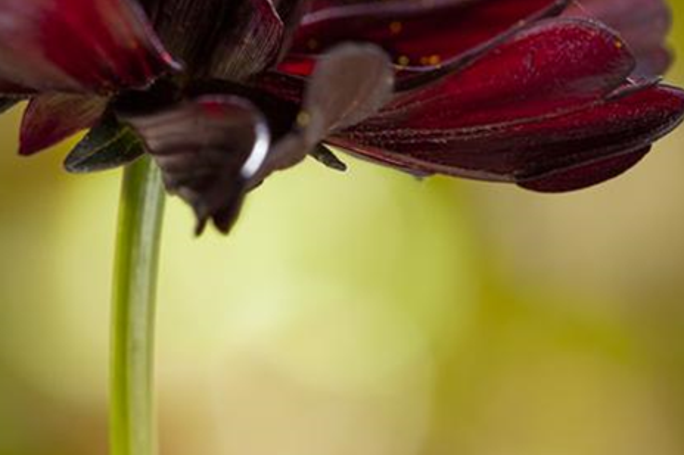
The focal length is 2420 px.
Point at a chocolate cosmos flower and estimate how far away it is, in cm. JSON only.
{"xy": [176, 12], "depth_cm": 10.4}
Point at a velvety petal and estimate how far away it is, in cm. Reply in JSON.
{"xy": [527, 111], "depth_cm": 10.2}
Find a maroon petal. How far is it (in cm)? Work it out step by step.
Location: (534, 143)
Opposite edges: (336, 146), (681, 120)
Size in pixels = √((681 - 336)² + (146 - 120)²) = 346 px
True size ≈ 1.5 cm
Distance from the camera = focal length × true size / size in pixels = 2420 × 1.5 / 346 = 10.5 cm
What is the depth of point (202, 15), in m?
0.104
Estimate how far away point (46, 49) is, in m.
0.092
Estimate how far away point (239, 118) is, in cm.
9.0
